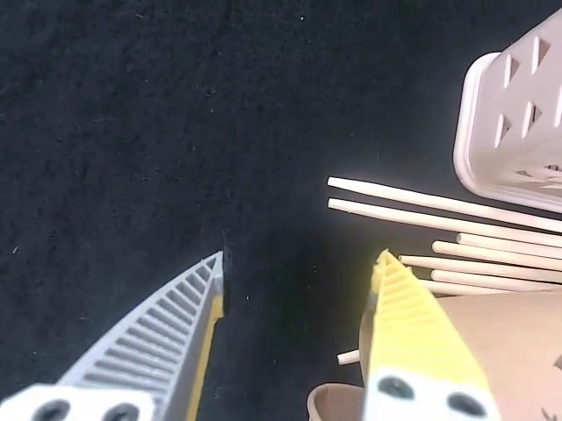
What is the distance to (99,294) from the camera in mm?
166

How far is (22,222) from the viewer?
167mm

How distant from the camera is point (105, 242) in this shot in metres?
0.17

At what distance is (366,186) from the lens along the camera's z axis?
0.19 meters

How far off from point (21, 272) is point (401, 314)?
0.15 m

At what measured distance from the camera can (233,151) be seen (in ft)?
0.59

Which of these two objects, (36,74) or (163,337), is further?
(36,74)

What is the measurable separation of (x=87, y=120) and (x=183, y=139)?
1.73 inches

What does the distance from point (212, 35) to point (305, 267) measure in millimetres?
119

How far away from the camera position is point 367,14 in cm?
20.1

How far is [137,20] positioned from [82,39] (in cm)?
2.6

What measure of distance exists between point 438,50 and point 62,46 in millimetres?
181

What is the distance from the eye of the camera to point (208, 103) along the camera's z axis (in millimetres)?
186

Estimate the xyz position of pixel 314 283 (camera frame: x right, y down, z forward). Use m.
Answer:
(0.020, 0.035, 0.178)

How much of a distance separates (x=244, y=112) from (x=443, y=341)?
0.430 feet

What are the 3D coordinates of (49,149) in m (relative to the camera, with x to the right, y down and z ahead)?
(-0.096, -0.024, 0.174)

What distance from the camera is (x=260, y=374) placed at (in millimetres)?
173

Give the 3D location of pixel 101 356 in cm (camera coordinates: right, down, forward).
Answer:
(-3.6, 3.2, 8.4)

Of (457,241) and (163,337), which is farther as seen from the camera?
(457,241)

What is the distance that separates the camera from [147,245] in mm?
171

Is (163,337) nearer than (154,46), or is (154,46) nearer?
(163,337)
